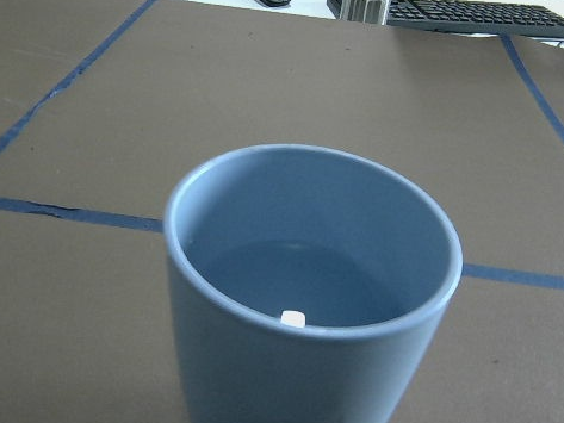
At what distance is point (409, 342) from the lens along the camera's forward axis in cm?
13.0

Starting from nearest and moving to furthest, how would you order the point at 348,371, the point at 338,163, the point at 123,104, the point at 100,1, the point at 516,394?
1. the point at 348,371
2. the point at 338,163
3. the point at 516,394
4. the point at 123,104
5. the point at 100,1

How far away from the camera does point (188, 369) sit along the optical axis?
0.152 m

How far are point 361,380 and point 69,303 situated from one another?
16.7 centimetres

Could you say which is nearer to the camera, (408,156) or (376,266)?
(376,266)

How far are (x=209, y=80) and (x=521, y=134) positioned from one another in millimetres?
256

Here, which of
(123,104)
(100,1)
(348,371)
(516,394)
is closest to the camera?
(348,371)

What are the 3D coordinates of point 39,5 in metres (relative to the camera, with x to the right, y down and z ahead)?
(-0.256, -0.218, 0.567)

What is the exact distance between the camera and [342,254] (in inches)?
7.59

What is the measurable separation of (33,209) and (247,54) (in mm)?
281

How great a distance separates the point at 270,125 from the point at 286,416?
290 mm

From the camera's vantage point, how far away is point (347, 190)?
0.591ft

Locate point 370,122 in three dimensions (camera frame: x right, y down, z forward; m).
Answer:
(0.069, -0.070, 0.428)

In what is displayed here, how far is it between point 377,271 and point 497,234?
17.3 cm

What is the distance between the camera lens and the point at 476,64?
0.551 metres

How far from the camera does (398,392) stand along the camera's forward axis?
153 millimetres

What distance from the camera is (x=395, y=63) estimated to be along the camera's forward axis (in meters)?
0.533

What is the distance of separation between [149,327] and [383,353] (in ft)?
0.478

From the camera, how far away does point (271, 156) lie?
0.174 metres

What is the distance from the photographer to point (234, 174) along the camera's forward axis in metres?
0.172

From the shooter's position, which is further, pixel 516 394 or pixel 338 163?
pixel 516 394

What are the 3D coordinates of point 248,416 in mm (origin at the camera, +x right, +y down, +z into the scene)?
(-9, 53, 144)

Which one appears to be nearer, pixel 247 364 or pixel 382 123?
pixel 247 364
